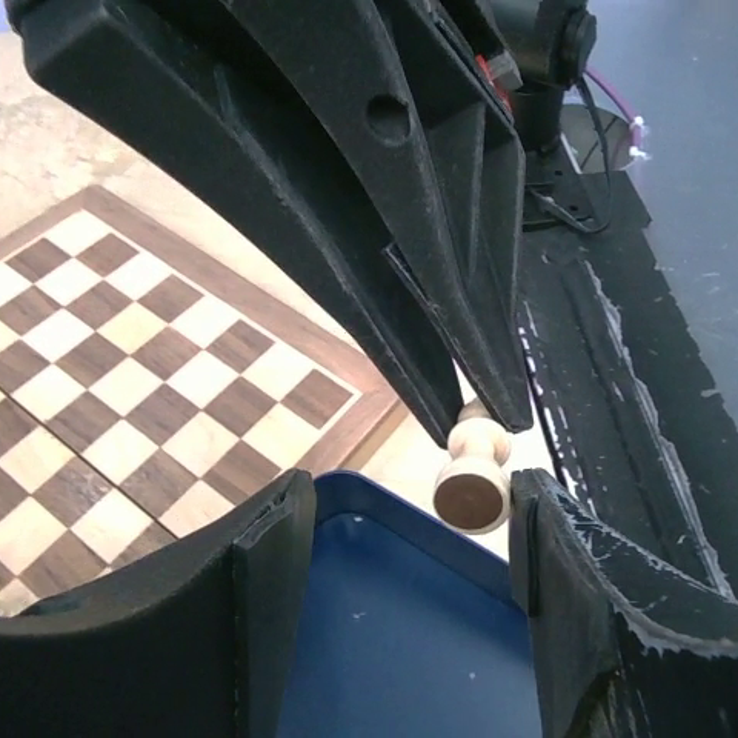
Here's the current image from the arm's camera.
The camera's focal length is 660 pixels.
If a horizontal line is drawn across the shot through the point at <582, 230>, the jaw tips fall below it.
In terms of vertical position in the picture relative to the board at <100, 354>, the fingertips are further down.
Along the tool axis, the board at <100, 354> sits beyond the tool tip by 18.7 centimetres.
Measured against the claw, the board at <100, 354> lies left.
